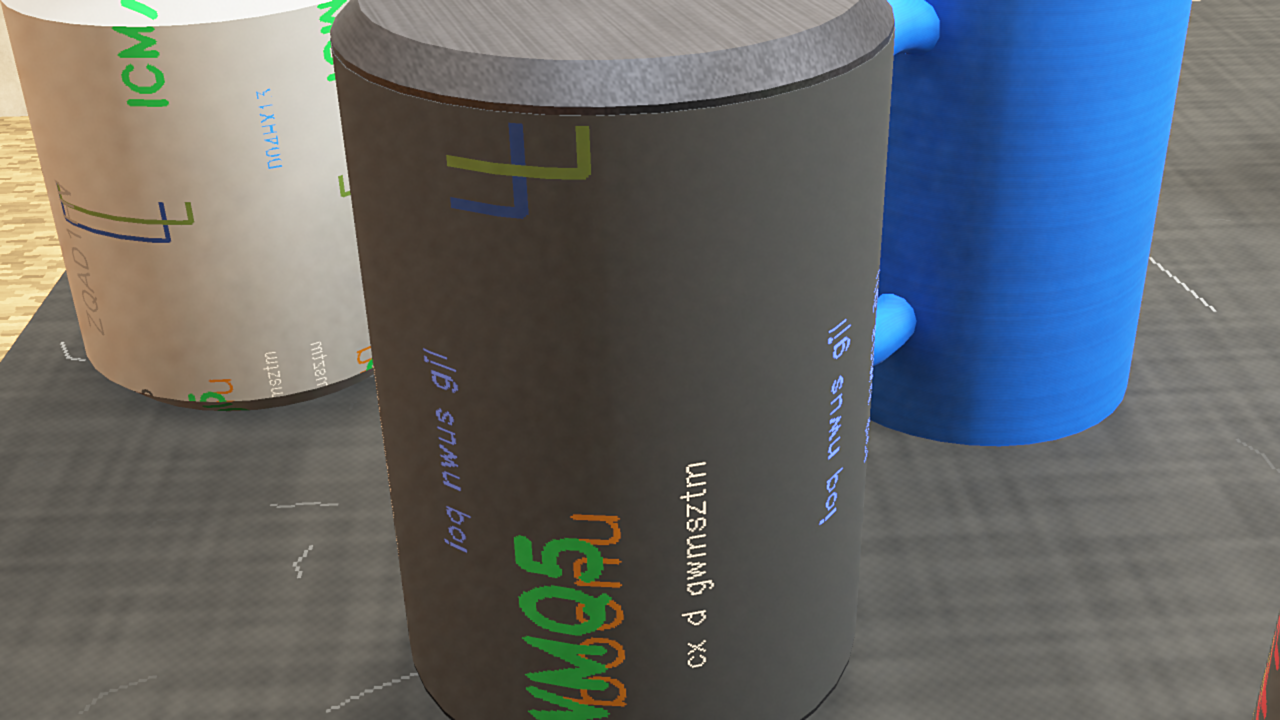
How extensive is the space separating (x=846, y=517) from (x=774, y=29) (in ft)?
0.245

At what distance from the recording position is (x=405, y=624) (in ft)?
0.806

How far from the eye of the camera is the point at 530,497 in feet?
0.611

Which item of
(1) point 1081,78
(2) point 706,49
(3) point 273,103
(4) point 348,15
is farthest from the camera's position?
(3) point 273,103

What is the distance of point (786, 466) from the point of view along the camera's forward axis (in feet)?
0.624

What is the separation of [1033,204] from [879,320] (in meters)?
0.036

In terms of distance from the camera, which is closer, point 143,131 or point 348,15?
point 348,15

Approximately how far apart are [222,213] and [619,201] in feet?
0.462

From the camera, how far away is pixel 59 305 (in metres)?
0.354

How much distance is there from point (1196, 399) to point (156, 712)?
214mm

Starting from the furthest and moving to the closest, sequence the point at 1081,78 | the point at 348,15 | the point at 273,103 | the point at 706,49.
the point at 273,103, the point at 1081,78, the point at 348,15, the point at 706,49

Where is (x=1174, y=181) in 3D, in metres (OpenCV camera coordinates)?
(0.151, -0.050, 0.405)

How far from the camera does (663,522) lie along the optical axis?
0.611 ft

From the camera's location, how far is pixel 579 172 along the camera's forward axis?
6.38 inches

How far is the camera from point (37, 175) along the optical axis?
2921 millimetres

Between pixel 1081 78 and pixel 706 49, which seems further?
pixel 1081 78

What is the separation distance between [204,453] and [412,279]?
132 millimetres

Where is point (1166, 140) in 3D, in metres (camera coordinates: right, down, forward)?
(0.102, -0.042, 0.277)

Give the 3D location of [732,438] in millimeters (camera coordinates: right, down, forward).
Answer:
(12, 10, 183)

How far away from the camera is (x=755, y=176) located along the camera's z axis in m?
0.167

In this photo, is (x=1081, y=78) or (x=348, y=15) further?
(x=1081, y=78)

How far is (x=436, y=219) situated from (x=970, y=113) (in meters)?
0.122

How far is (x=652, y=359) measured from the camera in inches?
6.86
